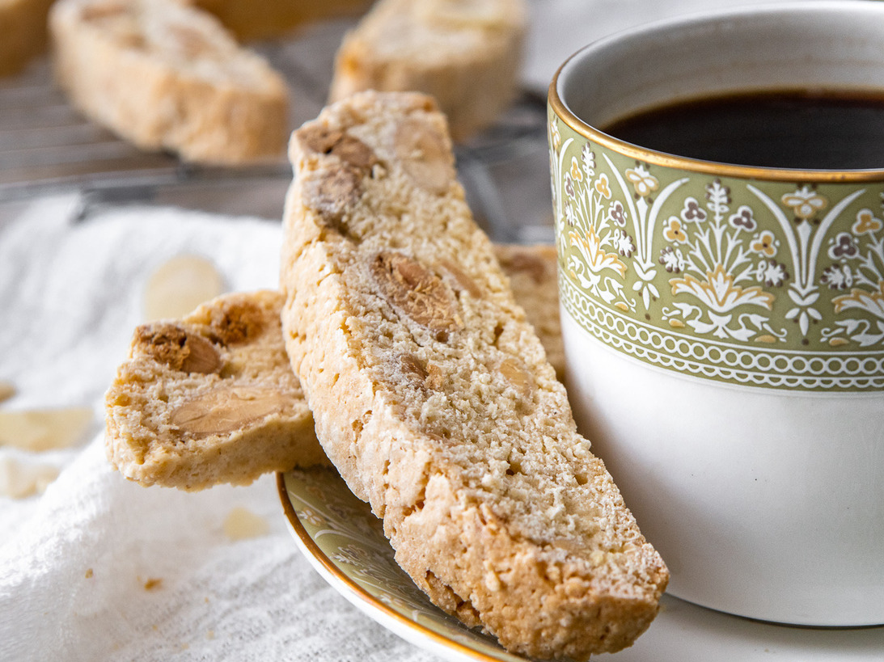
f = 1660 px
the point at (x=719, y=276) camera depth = 8.2 inches
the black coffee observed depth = 10.1 inches
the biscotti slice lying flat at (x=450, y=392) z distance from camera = 9.0 inches
